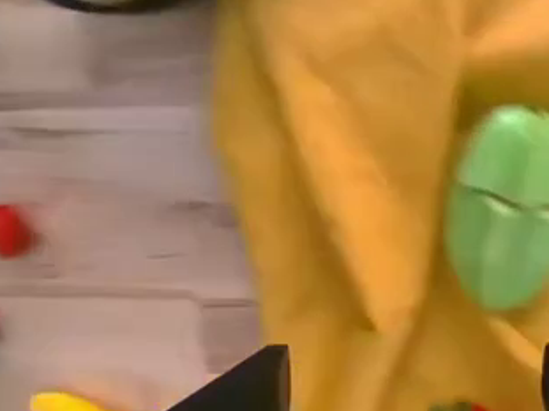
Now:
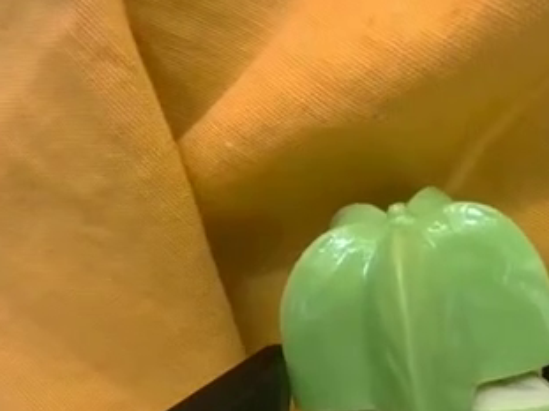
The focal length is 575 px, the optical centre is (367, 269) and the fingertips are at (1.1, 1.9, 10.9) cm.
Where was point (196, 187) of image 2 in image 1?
[465, 68]
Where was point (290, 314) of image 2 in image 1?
[475, 142]
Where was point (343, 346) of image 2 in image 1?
[494, 162]
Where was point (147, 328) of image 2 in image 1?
[406, 131]
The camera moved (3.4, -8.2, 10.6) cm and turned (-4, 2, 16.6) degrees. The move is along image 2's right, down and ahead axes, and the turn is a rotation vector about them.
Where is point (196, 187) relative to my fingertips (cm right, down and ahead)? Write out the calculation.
In image 1: (465, 68)
Lens distortion: small
With the camera's turn undone = (465, 68) rotated by (4, -2, -16.6) degrees = (378, 6)
Parallax in x = 378 - 196 = 182 px
Pixels from centre = 378 - 367 = 11 px
Depth = (focal length × move right - pixels from centre × move ahead) / parallax = (575 × 3.4 - 11 × 10.6) / 182 = (1955 - 116.6) / 182 = 1838.4 / 182 = 10.1 cm
Right of the camera = (x - centre x) × depth / focal length = (196 - 367) × 10.1 / 575 = -3.0 cm
Down from the camera = (y - centre y) × depth / focal length = (187 - 269) × 10.1 / 575 = -1.4 cm
From the fingertips = (right, down, depth) - fingertips = (-3.0, -1.4, 10.1) - (1.1, 1.9, 10.9) = (-4.1, -3.3, -0.8) cm
If I closed now, would that point be between the fingertips? no
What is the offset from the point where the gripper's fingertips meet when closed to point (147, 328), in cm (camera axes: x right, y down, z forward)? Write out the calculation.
In image 1: (406, 131)
Lens distortion: small
With the camera's turn undone = (406, 131) rotated by (4, -2, -16.6) degrees = (339, 86)
Parallax in y = 86 - 328 = -242 px
Pixels from centre = 86 - 269 = -183 px
Depth = (focal length × move down - pixels from centre × move ahead) / parallax = (575 × (-8.2) - (-183) × 10.6) / (-242) = (-4715 - (-1939.8)) / (-242) = -2775.2 / (-242) = 11.5 cm
Right of the camera = (x - centre x) × depth / focal length = (147 - 367) × 11.5 / 575 = -4.4 cm
Down from the camera = (y - centre y) × depth / focal length = (328 - 269) × 11.5 / 575 = 1.2 cm
From the fingertips = (right, down, depth) - fingertips = (-4.4, 1.2, 11.5) - (1.1, 1.9, 10.9) = (-5.5, -0.7, 0.6) cm
If I closed now, would that point be between the fingertips? no
